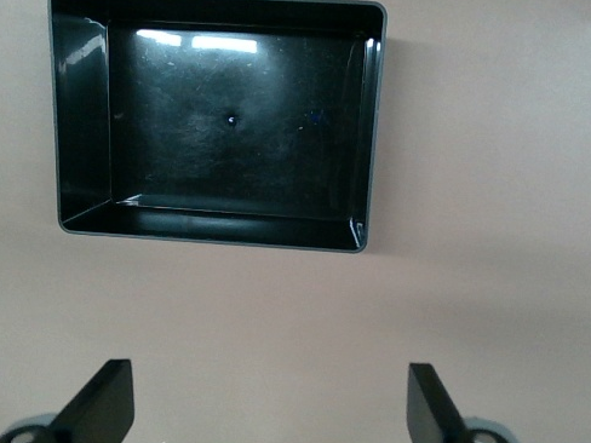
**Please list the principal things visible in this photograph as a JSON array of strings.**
["black rectangular tray", "pale beige surface", "two dark gripper fingers"]

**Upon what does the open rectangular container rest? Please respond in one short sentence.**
The container rests on a plain, pale surface.

**Work out how far the spot at pixel <95, 36> is from the box @ <224, 130>. Measure in cm. Format: JSON**
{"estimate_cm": 17.7}

**I want to know how far the spot at pixel <356, 294> is from the camera. Measure in cm. Format: JSON**
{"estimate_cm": 59.1}

**Depth of the box @ <224, 130> from the viewer, in cm? Format: JSON**
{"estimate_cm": 55.5}

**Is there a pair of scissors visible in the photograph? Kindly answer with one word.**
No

